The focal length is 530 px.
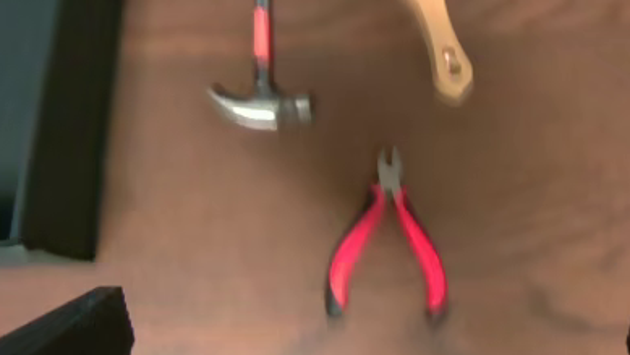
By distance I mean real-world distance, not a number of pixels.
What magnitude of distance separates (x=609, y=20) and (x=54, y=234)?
0.393 m

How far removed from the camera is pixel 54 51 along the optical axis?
0.271 meters

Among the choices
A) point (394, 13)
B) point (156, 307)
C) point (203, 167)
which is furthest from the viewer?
point (394, 13)

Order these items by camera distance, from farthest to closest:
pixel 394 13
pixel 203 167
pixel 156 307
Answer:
pixel 394 13, pixel 203 167, pixel 156 307

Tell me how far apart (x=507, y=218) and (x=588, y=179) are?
0.066 meters

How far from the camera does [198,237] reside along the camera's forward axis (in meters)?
0.326

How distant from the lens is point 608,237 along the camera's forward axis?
32.8 centimetres

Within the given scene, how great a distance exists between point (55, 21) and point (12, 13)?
11.3 centimetres

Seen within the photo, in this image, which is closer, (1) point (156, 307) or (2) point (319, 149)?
(1) point (156, 307)

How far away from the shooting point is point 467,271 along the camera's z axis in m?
0.322

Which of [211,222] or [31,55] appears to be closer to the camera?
[211,222]

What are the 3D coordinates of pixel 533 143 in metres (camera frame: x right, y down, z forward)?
(0.149, -0.023, 0.344)

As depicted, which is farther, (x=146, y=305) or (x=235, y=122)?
(x=235, y=122)

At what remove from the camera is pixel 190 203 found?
33.2cm

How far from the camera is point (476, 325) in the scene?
0.314 m

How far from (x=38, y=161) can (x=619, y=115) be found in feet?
1.175

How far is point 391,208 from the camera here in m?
0.331

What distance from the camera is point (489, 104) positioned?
351 millimetres

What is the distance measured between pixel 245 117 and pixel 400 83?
0.351ft

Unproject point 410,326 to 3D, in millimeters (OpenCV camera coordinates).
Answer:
(57, 88, 314)

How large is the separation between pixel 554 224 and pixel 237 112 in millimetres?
217

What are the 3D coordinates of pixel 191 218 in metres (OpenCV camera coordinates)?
(-0.073, 0.024, 0.329)

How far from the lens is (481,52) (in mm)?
361
